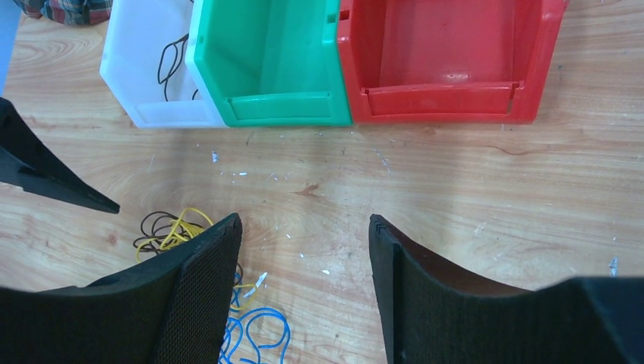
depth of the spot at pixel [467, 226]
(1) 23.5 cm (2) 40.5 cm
(1)
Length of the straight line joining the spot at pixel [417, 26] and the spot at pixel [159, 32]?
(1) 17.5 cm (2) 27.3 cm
(2)
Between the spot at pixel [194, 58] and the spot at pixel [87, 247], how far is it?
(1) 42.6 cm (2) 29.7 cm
(2)
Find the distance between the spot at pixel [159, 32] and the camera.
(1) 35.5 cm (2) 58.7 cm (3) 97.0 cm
(1)
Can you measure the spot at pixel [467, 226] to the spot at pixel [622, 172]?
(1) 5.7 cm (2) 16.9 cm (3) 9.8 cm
(3)
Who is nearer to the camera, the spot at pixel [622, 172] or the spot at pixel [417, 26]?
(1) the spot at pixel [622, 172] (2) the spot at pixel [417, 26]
(1)
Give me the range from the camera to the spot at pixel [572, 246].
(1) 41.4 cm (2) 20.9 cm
(2)
